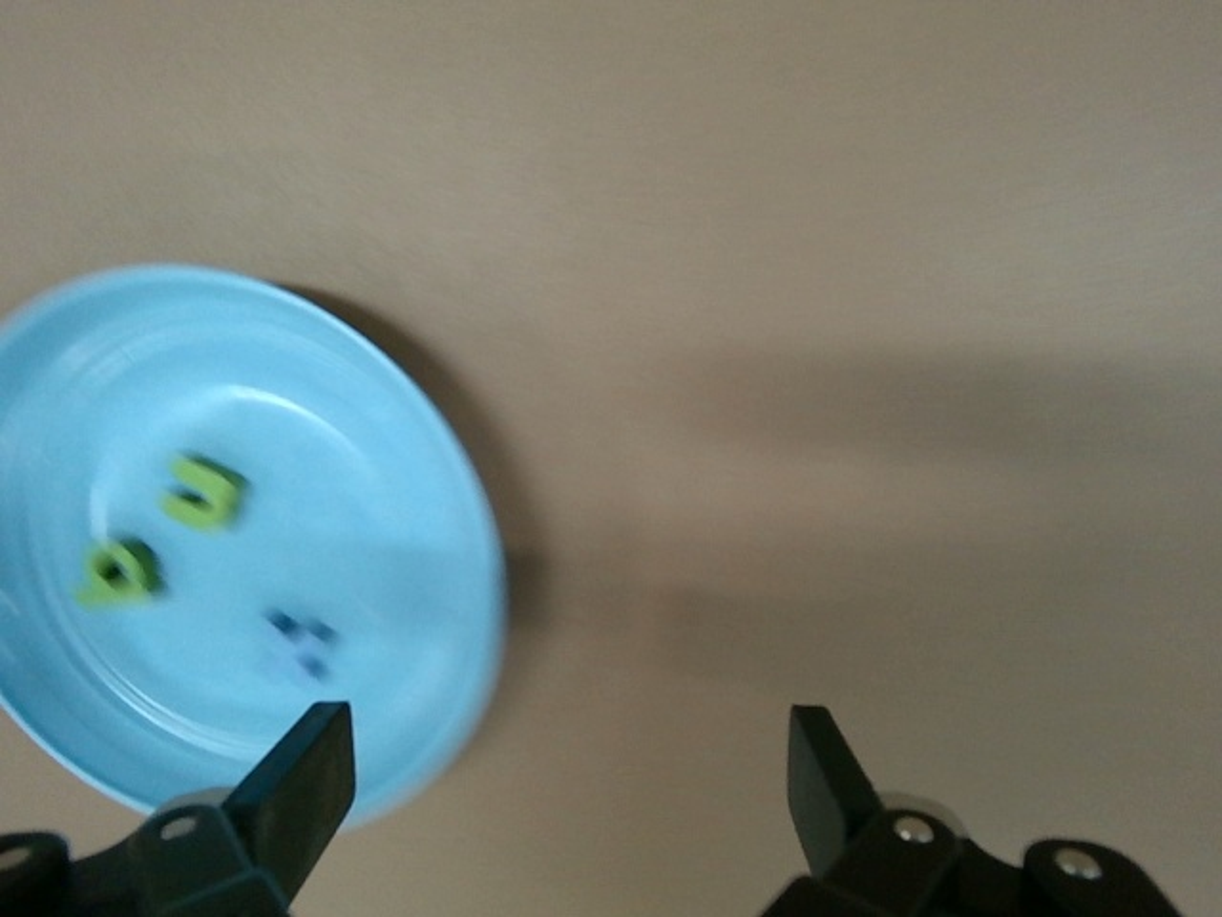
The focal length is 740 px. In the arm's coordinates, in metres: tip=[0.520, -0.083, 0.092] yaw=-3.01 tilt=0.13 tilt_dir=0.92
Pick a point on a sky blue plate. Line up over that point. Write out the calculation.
Sky blue plate: pixel (350, 581)
Where the gripper would land: (613, 594)
Error right in the image ≈ -0.094 m
Error up in the image ≈ 0.005 m
Image right, in the arm's axes = (cos(yaw), sin(yaw)) = (cos(-3.01), sin(-3.01)) = (-0.991, -0.131)
Image up, in the arm's axes = (-sin(yaw), cos(yaw)) = (0.131, -0.991)
Move = error right * image right + error up * image up = -0.094 * (-0.991, -0.131) + 0.005 * (0.131, -0.991) = (0.094, 0.007) m
New position = tip + move = (0.520, -0.083) + (0.094, 0.007) = (0.614, -0.076) m
Length of the move = sqrt(0.094^2 + 0.007^2) = 0.094 m
Lined up already (within 0.02 m)? 0.094 >= 0.02, so no
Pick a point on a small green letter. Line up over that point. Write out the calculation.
Small green letter: pixel (205, 505)
Where the gripper would land: (613, 594)
Error right in the image ≈ -0.143 m
Error up in the image ≈ 0.034 m
Image right, in the arm's axes = (cos(yaw), sin(yaw)) = (cos(-3.01), sin(-3.01)) = (-0.991, -0.131)
Image up, in the arm's axes = (-sin(yaw), cos(yaw)) = (0.131, -0.991)
Move = error right * image right + error up * image up = -0.143 * (-0.991, -0.131) + 0.034 * (0.131, -0.991) = (0.146, -0.015) m
New position = tip + move = (0.520, -0.083) + (0.146, -0.015) = (0.666, -0.098) m
Length of the move = sqrt(0.146^2 + (-0.015)^2) = 0.147 m
Lined up already (within 0.02 m)? 0.147 >= 0.02, so no
